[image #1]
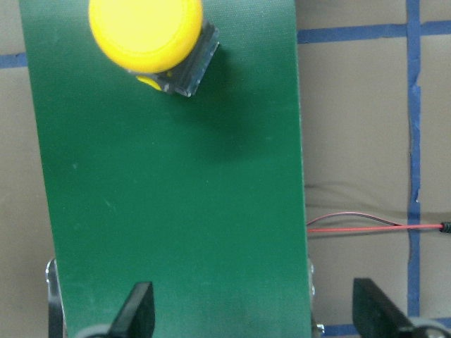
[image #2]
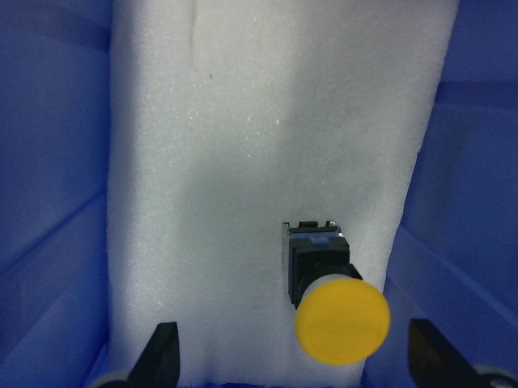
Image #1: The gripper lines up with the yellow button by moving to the left.
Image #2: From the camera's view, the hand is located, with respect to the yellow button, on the left.
